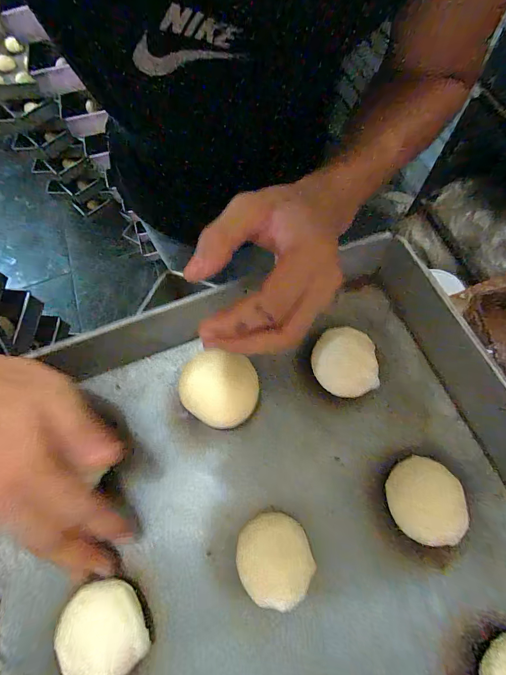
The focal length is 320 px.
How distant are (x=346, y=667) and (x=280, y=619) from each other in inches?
2.06

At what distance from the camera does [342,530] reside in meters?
0.260

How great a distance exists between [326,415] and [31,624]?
27.2 centimetres

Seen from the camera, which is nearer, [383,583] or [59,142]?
[383,583]

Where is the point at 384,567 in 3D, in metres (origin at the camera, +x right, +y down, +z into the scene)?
(0.100, 0.174, 0.249)

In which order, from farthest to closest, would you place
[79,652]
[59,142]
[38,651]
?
1. [59,142]
2. [38,651]
3. [79,652]

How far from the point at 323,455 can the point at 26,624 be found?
0.832 ft

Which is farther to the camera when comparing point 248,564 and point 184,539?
point 184,539

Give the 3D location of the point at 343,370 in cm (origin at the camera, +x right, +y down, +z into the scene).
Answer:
(7.7, 2.8, 27.5)

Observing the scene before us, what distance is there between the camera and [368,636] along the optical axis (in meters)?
0.240

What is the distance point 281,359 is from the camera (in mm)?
300

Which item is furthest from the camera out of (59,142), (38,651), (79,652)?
(59,142)

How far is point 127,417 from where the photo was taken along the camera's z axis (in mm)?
293

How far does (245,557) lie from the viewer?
0.780ft

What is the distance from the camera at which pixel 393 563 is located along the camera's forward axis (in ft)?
0.814

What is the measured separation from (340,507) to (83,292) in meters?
1.662

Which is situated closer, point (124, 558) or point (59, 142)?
point (124, 558)

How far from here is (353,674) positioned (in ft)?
0.761

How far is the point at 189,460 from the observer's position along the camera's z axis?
0.918ft

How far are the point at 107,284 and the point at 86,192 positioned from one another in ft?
1.475

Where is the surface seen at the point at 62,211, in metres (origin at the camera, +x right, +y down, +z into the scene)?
(-1.020, -0.673, 1.703)

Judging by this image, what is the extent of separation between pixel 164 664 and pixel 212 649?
0.110 ft

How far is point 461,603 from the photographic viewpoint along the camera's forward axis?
235 millimetres
